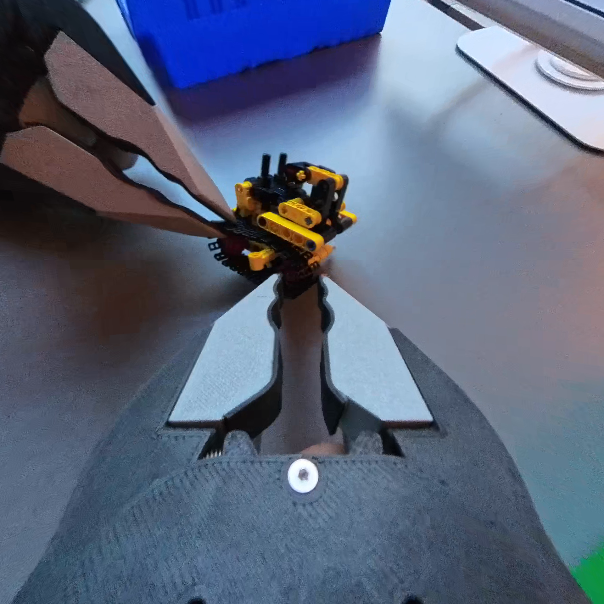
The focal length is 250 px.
Question: Give the depth of the spot at pixel (35, 253) relative to the camera. (Unit: inches) Digits only.
Answer: 7.7

Question: The spot at pixel (180, 14) to the spot at pixel (276, 298), how far? (Unit: inches) Digits only.
Answer: 11.7

Question: How far does the spot at pixel (276, 298) lie from the point of view of this shot? (Unit: inches) Digits only.
Answer: 4.4

Question: From this vantage point, how far off is the spot at pixel (186, 37)? (Unit: inches) Digits only.
Answer: 9.5

Question: Along the viewing direction, how far away is the spot at pixel (194, 149)? (Unit: inches) Digits only.
Answer: 9.6

